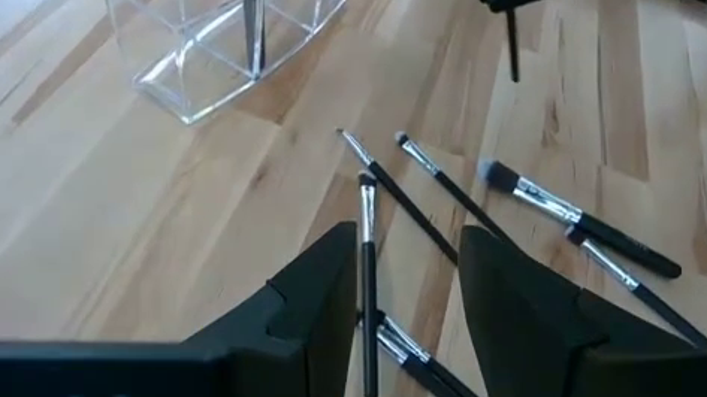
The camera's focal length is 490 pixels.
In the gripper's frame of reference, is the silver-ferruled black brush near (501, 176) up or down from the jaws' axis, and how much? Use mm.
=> Down: 62 millimeters.
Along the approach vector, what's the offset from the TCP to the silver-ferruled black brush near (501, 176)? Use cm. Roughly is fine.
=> 20 centimeters.
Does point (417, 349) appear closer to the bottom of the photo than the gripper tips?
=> Yes.
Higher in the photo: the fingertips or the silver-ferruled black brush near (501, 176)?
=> The silver-ferruled black brush near (501, 176).
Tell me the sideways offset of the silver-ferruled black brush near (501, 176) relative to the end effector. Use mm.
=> Right: 74 millimeters.
